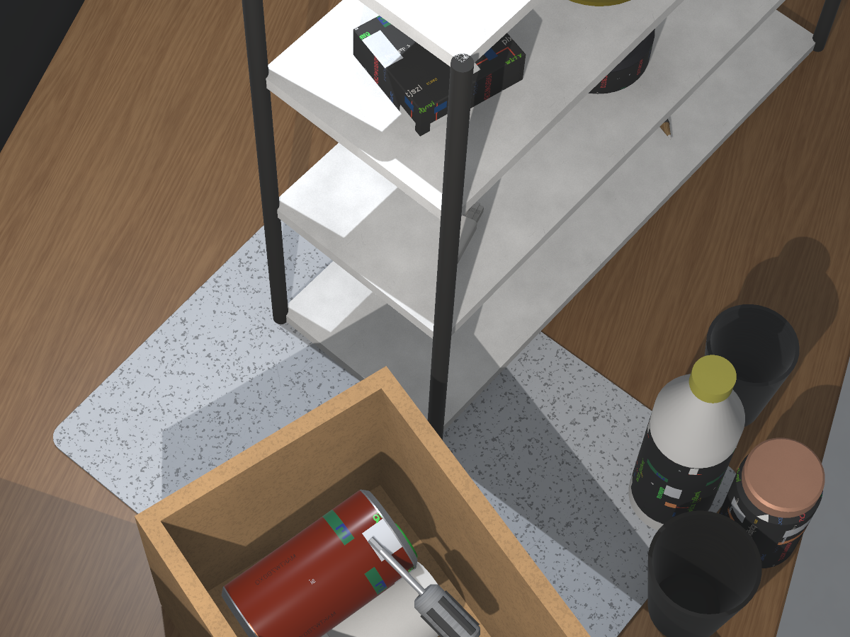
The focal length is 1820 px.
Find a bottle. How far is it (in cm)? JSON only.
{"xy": [688, 443], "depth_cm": 125.4}
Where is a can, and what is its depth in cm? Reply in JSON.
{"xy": [321, 572], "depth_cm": 120.5}
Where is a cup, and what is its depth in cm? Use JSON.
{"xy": [700, 573], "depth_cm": 135.9}
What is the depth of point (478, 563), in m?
1.26
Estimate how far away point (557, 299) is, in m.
1.47
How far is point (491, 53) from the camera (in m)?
1.15
